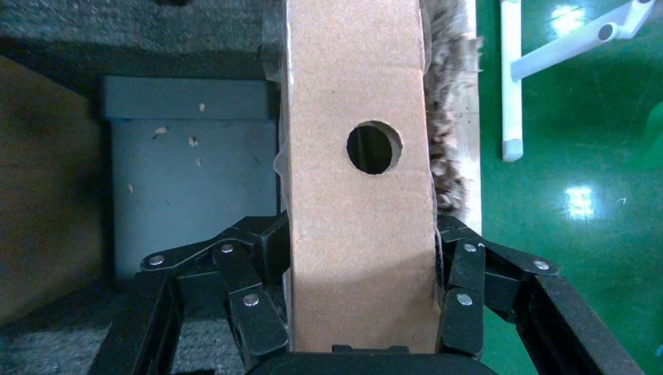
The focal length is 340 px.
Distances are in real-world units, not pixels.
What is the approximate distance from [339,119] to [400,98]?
0.078 ft

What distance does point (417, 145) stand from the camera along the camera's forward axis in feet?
0.403

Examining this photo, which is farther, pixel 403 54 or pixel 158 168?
pixel 158 168

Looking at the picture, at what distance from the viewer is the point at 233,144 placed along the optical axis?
0.344m

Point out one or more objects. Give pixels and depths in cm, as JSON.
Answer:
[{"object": "box", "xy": [355, 226], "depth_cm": 11.8}]

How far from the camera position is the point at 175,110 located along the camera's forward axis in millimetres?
321

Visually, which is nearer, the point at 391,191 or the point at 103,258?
the point at 391,191

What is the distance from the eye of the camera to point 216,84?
324mm

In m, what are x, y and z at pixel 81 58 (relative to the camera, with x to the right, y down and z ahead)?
(-0.200, -0.105, 0.267)

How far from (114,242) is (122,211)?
32 millimetres

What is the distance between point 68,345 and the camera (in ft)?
0.752

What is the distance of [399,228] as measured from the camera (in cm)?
12.0

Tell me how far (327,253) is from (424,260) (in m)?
0.035

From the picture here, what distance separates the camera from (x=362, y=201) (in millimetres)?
119

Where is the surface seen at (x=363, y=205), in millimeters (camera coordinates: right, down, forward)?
(10, 5, 119)

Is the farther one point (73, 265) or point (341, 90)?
point (73, 265)

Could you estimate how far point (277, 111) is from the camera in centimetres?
33.8

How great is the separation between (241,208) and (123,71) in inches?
6.40
